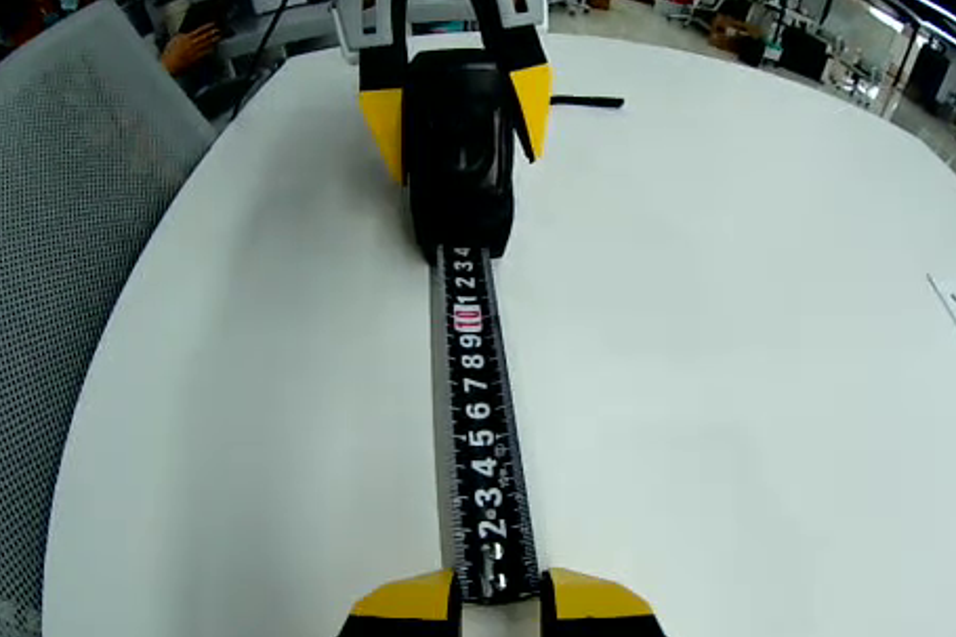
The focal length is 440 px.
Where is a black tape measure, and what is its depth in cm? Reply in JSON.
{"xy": [494, 560], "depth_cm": 11.7}
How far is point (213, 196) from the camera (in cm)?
23.4
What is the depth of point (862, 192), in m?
0.293
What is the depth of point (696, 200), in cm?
24.1
